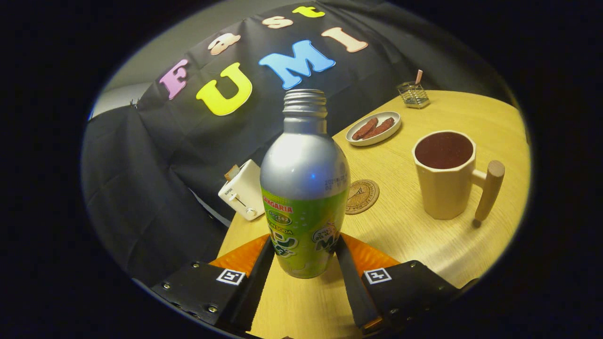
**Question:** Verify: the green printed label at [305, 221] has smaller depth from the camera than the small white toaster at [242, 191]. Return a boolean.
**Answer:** True

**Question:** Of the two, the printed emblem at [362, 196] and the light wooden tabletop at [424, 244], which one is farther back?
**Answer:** The printed emblem.

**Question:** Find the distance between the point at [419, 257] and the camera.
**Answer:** 12.5 centimeters.

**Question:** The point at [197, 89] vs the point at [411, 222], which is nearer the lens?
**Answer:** The point at [411, 222].

